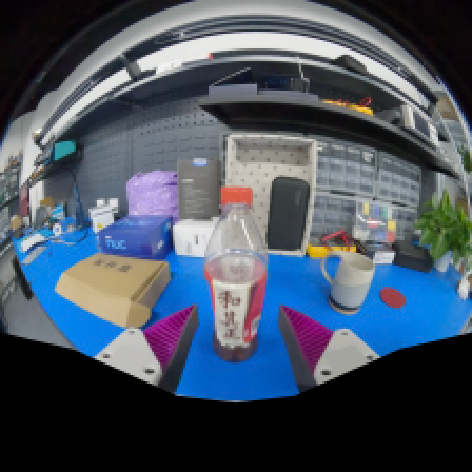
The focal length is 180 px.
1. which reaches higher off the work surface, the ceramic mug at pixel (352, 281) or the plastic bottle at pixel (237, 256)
The plastic bottle is taller.
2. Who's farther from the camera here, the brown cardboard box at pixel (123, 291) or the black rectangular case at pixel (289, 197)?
The black rectangular case sits farther back.
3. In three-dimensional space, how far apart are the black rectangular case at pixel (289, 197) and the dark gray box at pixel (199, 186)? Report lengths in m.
0.277 m
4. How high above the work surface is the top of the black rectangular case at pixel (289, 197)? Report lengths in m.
It reaches 0.220 m.
